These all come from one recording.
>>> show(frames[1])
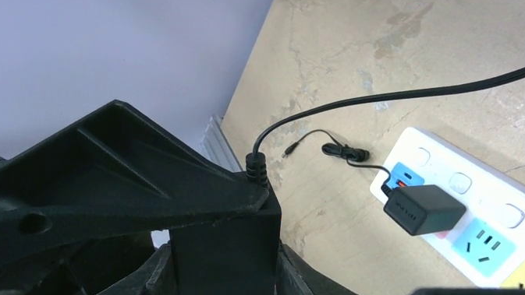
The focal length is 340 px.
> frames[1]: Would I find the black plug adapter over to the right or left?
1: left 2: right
2
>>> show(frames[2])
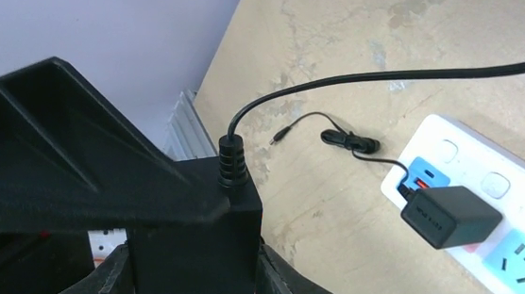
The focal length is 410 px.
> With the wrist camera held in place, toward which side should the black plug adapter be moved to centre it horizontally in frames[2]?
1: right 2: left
2
